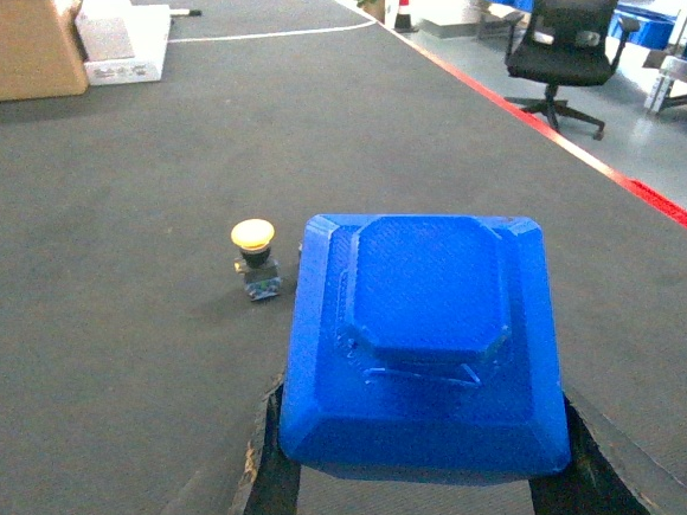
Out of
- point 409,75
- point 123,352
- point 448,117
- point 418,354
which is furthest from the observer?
point 409,75

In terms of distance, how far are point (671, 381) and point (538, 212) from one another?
0.28 meters

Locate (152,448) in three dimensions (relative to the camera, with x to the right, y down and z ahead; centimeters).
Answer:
(-14.8, 14.9, 37.2)

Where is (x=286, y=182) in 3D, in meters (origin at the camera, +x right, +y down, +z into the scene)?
(-0.083, -0.108, 0.703)

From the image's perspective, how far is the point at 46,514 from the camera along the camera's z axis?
33.5 centimetres

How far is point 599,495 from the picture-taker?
0.07 metres

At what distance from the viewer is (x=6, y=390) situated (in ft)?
1.37

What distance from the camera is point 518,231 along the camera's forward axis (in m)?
0.09

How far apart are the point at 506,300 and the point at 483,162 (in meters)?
0.73

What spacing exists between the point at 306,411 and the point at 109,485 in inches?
13.92

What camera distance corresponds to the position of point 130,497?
34.2cm

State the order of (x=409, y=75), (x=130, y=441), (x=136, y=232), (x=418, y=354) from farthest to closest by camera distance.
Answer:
1. (x=409, y=75)
2. (x=136, y=232)
3. (x=130, y=441)
4. (x=418, y=354)

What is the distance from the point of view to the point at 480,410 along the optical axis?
6.9 cm

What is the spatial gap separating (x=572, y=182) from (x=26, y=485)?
72.5 cm

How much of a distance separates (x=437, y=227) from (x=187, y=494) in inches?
2.17

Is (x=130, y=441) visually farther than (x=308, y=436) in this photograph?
Yes

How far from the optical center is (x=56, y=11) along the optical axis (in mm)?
911

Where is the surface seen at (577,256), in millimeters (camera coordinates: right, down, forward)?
(278, -1, 555)

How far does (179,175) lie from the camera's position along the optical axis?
2.387 feet

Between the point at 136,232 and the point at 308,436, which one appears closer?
the point at 308,436

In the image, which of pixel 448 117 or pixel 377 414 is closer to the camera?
pixel 377 414

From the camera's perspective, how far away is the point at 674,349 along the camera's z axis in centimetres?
43.7

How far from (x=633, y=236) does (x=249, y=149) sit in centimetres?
57.8
